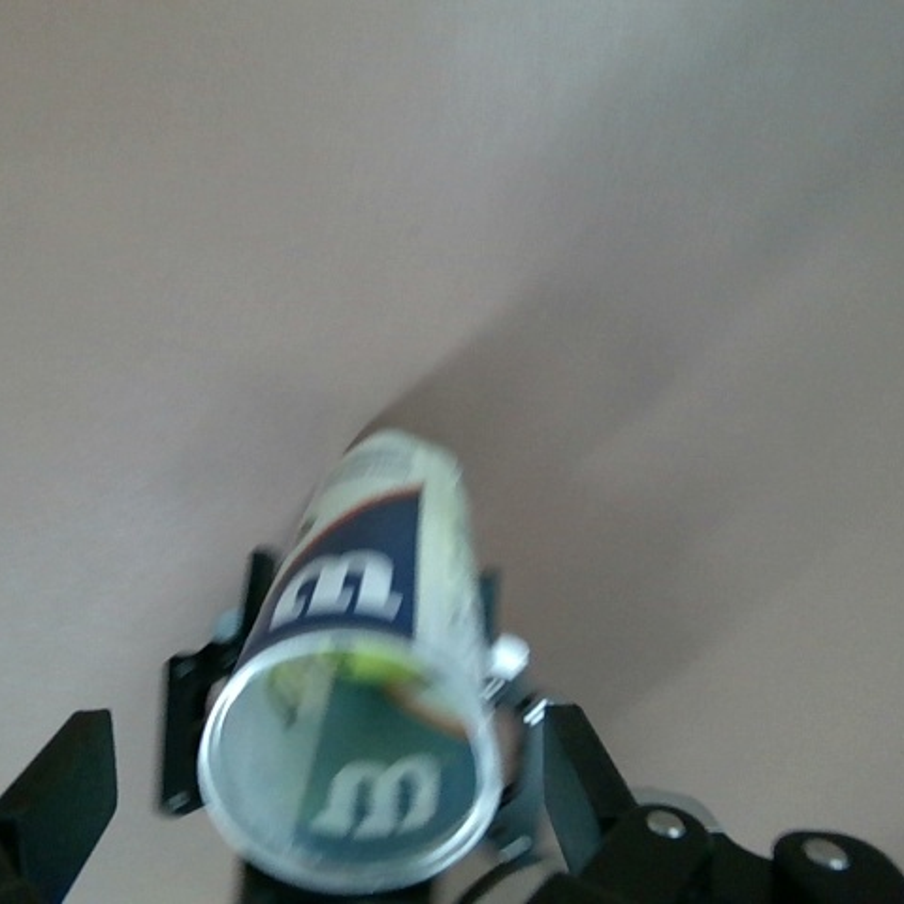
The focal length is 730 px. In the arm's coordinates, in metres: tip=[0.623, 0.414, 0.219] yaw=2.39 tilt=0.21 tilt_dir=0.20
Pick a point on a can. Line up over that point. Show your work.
Can: pixel (353, 754)
Where the gripper would land: (402, 455)
Gap right in the picture ≈ 0.001 m
Gap up in the picture ≈ -0.029 m
Picture right, in the arm's axes = (cos(yaw), sin(yaw)) = (cos(2.39), sin(2.39)) = (-0.731, 0.683)
Picture up, in the arm's axes = (-sin(yaw), cos(yaw)) = (-0.683, -0.731)
Move = gap right * picture right + gap up * picture up = 0.001 * (-0.731, 0.683) + (-0.029) * (-0.683, -0.731) = (0.019, 0.022) m
Goal = tip + move = (0.623, 0.414) + (0.019, 0.022) = (0.642, 0.436) m
Distance to move = sqrt(0.019^2 + 0.022^2) = 0.029 m
Lined up before the move (within 0.02 m)? 0.029 >= 0.02, so no
